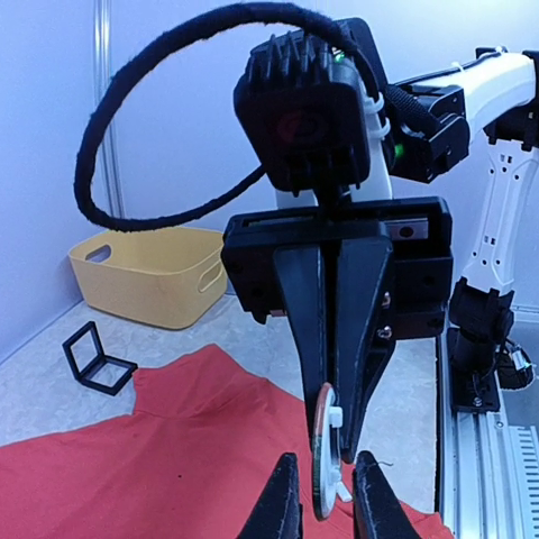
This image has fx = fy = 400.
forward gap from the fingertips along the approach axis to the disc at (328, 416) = 20 mm.
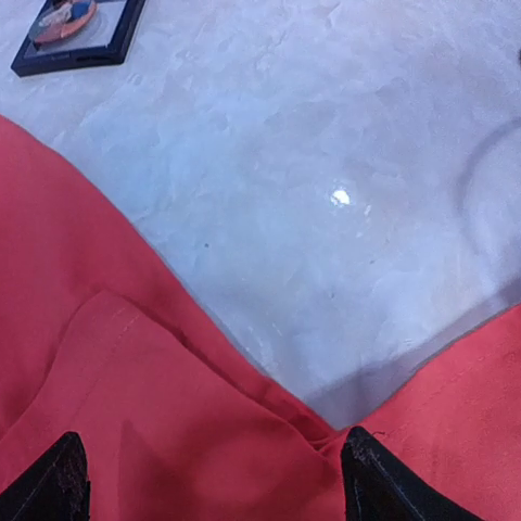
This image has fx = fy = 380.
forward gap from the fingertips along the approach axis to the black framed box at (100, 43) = 149 mm.
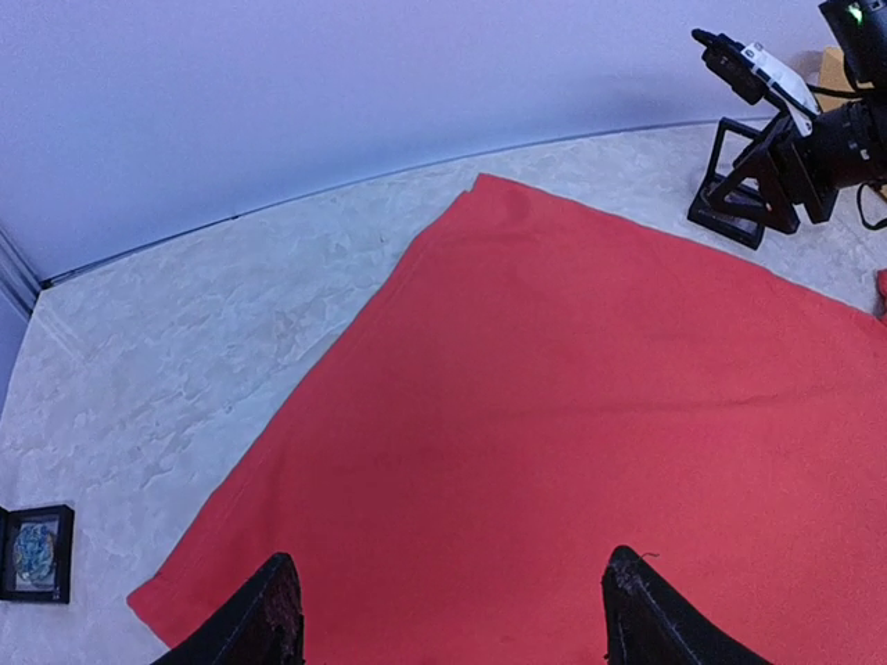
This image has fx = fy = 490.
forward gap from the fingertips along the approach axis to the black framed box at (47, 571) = 67 mm.
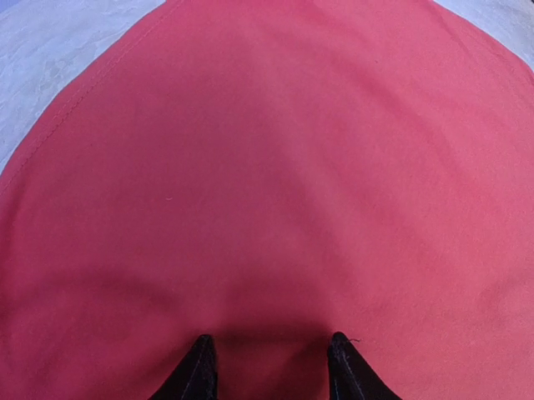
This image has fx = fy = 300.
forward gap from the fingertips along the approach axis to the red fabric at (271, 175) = 50 mm.
